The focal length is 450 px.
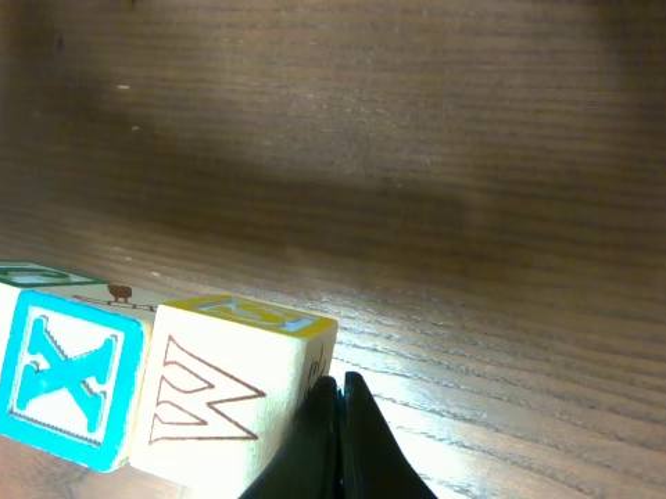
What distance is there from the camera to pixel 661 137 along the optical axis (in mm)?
133

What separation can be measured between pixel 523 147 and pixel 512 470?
103 mm

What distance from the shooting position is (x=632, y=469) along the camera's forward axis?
13.5 cm

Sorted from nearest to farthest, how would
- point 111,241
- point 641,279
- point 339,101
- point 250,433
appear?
point 250,433 → point 641,279 → point 339,101 → point 111,241

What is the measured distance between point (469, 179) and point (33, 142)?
17.6 cm

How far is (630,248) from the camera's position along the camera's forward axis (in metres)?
0.14

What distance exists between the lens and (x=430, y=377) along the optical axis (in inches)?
5.86

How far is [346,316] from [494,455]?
6.5cm

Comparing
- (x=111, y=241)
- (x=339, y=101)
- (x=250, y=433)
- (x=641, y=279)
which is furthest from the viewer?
(x=111, y=241)

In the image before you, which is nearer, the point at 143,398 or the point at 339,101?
the point at 143,398

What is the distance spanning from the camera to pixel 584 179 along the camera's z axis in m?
0.14

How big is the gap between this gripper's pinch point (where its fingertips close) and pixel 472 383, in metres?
0.07

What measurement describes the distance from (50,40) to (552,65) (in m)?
0.19

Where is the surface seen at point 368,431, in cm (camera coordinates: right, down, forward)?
(0.6, 2.9, 7.1)

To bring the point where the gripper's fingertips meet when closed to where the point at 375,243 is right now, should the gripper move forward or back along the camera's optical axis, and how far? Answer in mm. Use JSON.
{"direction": "forward", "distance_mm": 58}

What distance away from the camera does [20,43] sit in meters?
0.19

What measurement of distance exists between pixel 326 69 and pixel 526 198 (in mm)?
80

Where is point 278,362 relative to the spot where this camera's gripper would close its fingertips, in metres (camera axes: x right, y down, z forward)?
(-0.008, -0.015, -0.016)

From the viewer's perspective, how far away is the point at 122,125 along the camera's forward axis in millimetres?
176

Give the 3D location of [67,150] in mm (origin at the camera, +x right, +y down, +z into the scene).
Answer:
(-109, -41, 182)

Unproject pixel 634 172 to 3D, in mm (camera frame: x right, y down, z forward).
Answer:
(90, -23, 135)

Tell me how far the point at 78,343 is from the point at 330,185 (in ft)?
0.31

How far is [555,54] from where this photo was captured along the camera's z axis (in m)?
0.14

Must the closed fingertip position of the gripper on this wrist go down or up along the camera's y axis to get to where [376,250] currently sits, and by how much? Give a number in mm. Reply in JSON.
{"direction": "up", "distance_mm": 34}

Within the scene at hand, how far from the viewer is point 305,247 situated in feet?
0.52

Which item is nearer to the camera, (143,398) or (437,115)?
(143,398)
